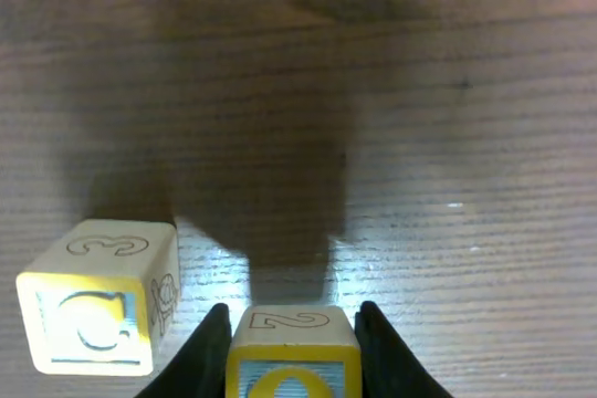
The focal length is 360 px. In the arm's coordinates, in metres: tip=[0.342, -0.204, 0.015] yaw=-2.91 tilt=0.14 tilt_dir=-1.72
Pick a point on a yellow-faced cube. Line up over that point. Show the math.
Yellow-faced cube: at (100, 285)
Going straight down, the gripper lands at: (282, 326)
Gap right in the picture ~ -0.043 m
Gap up in the picture ~ 0.017 m
Picture right, in the arm's axes = (cos(yaw), sin(yaw)) = (cos(-2.91), sin(-2.91)) = (-0.973, -0.230)
Picture up, in the arm's axes = (-sin(yaw), cos(yaw)) = (0.230, -0.973)
Move = gap right * picture right + gap up * picture up = -0.043 * (-0.973, -0.230) + 0.017 * (0.230, -0.973) = (0.046, -0.007) m
New position = tip + move = (0.342, -0.204) + (0.046, -0.007) = (0.388, -0.211) m
Distance to move = sqrt(0.046**2 + (-0.007)**2) = 0.047 m
Lined up before the move (within 0.02 m)? 0.047 >= 0.02, so no
